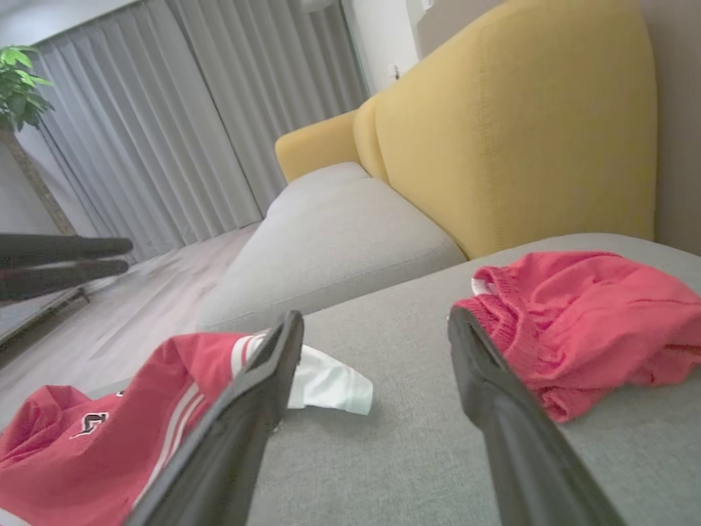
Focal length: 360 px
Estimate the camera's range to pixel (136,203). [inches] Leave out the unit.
149.6
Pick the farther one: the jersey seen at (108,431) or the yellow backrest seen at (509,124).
yellow backrest
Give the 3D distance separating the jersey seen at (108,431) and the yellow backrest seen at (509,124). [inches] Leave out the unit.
23.6
